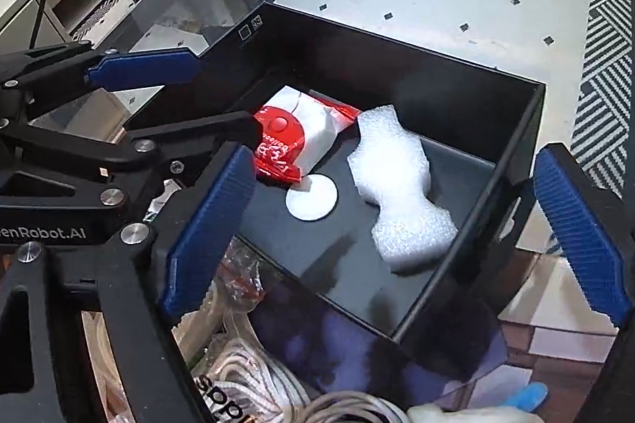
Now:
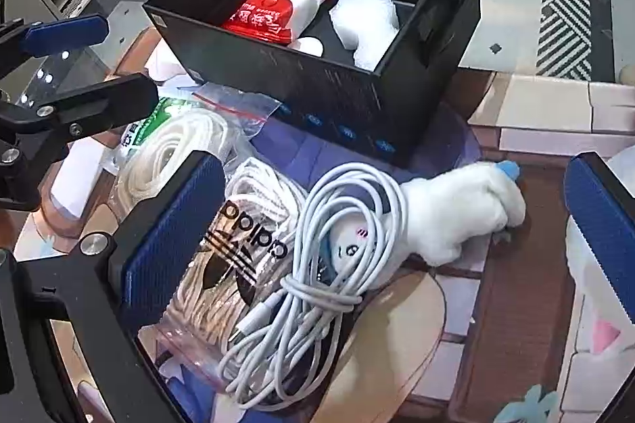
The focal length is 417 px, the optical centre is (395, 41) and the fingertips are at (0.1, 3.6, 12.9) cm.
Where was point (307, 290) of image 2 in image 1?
out of view
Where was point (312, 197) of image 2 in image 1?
[307, 415]
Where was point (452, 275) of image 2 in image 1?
out of view
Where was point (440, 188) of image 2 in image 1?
out of view
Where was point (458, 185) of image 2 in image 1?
out of view
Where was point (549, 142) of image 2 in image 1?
[582, 348]
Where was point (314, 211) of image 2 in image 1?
out of view
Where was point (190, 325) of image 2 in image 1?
out of view
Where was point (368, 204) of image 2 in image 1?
out of view
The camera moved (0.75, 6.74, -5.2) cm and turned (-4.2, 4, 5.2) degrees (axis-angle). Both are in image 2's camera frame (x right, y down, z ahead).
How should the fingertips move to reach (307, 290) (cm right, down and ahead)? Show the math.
Match in image 1: out of view, so can't triangulate
Estimated depth ~ 13.6 cm
Right of the camera ~ -3.4 cm
Down from the camera ~ 9.5 cm
From the fingertips = (right, down, depth) - fingertips = (-3.4, 9.5, 13.6) - (0.1, 3.6, 12.9) = (-3.5, 5.9, 0.7) cm
Between the fingers? no
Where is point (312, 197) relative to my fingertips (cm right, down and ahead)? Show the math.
Match in image 1: (307, 415)
Lens distortion: too large to triangulate
Estimated depth ~ 16.5 cm
Right of the camera ~ -3.5 cm
Down from the camera ~ 6.6 cm
From the fingertips = (right, down, depth) - fingertips = (-3.5, 6.6, 16.5) - (0.1, 3.6, 12.9) = (-3.6, 3.0, 3.6) cm
Between the fingers? no
